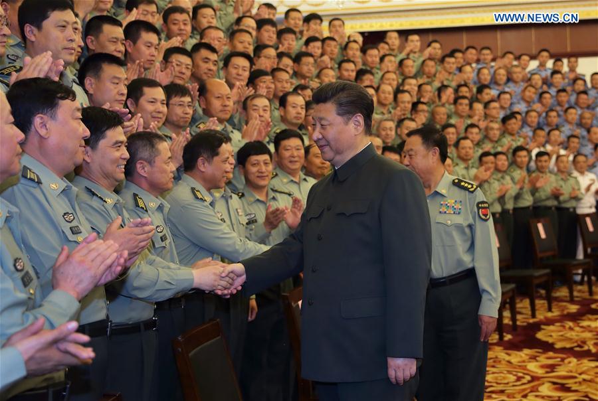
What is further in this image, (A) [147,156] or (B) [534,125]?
(B) [534,125]

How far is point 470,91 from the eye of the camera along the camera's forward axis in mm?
8469

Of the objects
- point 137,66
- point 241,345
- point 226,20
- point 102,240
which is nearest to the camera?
point 102,240

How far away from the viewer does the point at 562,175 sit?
7.21 m

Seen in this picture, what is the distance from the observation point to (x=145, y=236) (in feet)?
6.29

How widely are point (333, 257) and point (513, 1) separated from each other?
10.1m

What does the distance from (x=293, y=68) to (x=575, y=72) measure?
5.05m

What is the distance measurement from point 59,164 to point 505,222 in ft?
17.7

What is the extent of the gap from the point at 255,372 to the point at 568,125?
6811mm

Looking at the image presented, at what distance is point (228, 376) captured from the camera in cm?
210

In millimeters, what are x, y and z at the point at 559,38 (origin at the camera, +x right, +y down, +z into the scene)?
(4351, -2710, 11023)

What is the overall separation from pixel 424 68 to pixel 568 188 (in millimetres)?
2563

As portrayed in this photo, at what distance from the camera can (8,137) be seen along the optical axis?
150cm

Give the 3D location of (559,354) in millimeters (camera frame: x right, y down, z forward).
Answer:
(1745, 1029, 4422)

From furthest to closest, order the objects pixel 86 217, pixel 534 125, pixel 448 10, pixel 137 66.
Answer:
pixel 448 10
pixel 534 125
pixel 137 66
pixel 86 217

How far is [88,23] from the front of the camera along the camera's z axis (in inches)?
144

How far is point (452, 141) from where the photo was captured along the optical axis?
670cm

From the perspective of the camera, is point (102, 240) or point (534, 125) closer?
point (102, 240)

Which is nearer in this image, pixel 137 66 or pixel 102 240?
pixel 102 240

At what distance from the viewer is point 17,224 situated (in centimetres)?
166

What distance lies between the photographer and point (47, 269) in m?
1.75

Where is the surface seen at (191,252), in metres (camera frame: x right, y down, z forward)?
(-0.47, 0.23, 2.88)

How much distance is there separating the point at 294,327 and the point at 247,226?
3.29 ft
